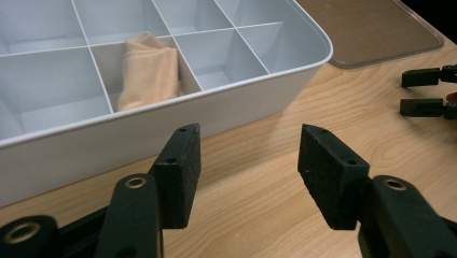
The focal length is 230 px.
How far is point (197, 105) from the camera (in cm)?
14.8
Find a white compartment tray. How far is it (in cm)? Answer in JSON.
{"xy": [272, 34], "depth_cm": 24.9}
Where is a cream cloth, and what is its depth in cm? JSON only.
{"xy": [151, 83], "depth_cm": 17.9}
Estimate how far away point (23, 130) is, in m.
0.175
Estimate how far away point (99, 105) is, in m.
0.201
